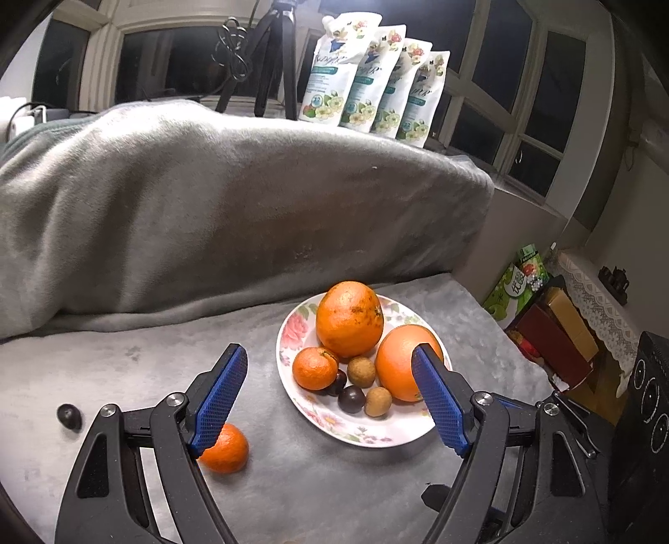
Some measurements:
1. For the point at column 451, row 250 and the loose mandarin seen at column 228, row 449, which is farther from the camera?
point at column 451, row 250
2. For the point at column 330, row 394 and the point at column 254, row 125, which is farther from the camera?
point at column 330, row 394
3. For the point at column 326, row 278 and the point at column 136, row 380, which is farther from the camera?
point at column 326, row 278
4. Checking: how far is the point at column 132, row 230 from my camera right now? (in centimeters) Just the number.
17.6
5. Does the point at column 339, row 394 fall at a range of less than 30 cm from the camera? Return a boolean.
true
